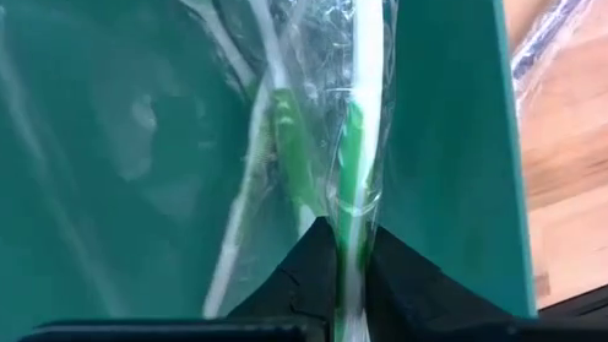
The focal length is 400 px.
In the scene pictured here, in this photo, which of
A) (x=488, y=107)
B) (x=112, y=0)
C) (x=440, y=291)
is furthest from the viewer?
(x=112, y=0)

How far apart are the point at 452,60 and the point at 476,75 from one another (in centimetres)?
1.1

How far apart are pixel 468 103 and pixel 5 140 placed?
17.8 centimetres

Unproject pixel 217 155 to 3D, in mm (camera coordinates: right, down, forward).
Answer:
(-37, -7, 172)

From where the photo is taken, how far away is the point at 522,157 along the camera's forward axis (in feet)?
0.655

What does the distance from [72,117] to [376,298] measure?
0.144m

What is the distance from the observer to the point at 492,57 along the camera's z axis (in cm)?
10.7

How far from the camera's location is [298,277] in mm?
72

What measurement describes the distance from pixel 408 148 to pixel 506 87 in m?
0.063

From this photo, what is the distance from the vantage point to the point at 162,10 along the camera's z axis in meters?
0.153

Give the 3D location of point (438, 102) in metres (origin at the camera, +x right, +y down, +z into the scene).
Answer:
(0.047, -0.024, 0.138)

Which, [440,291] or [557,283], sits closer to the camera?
[440,291]

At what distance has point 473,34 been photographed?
4.36 inches

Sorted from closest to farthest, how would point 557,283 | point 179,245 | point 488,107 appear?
point 488,107
point 179,245
point 557,283

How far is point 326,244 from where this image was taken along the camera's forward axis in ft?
0.289

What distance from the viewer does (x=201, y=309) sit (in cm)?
19.3

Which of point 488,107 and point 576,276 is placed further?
point 576,276

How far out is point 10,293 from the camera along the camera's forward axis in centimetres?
17.8

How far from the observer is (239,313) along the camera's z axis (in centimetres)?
6.1

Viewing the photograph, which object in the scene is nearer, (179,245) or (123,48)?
(123,48)

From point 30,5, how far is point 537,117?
0.228 m

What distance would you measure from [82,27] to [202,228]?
3.75 inches

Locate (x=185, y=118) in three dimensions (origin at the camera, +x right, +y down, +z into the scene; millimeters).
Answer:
(-49, -22, 166)
